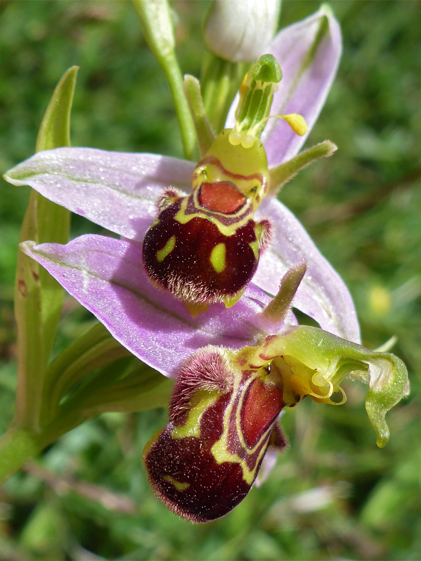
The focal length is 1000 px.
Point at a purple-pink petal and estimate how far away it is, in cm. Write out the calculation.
Position in the image: (144, 303)
Endpoints: (21, 245), (251, 343)
Span in the image = sqrt((251 - 21)**2 + (343 - 245)**2) = 250 px
Real span ~ 1.4 cm
Distance = focal length * real span / span in the image = 1000 * 1.4 / 250 = 5.6 cm
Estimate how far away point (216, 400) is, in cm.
5.4
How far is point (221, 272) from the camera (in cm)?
5.4
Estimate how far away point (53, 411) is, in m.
0.06
